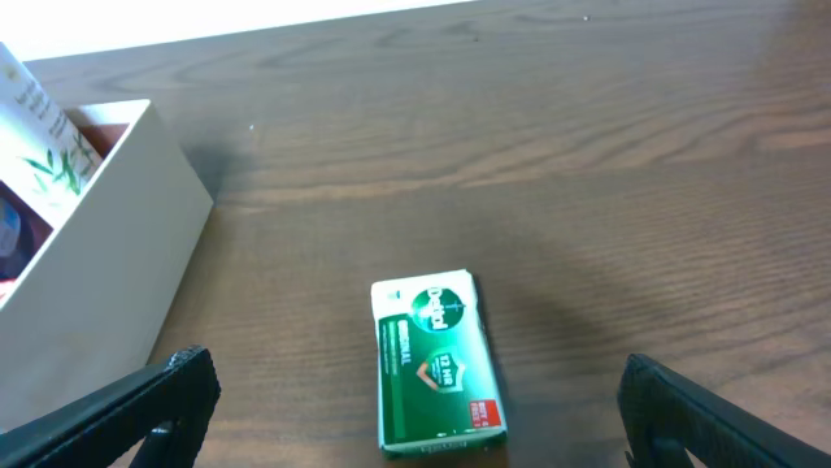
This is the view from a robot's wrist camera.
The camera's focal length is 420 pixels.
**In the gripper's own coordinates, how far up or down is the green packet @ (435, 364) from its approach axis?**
6.7 cm down

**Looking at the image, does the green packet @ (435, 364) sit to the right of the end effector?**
yes

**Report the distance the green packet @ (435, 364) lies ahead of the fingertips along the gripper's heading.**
8.2 cm

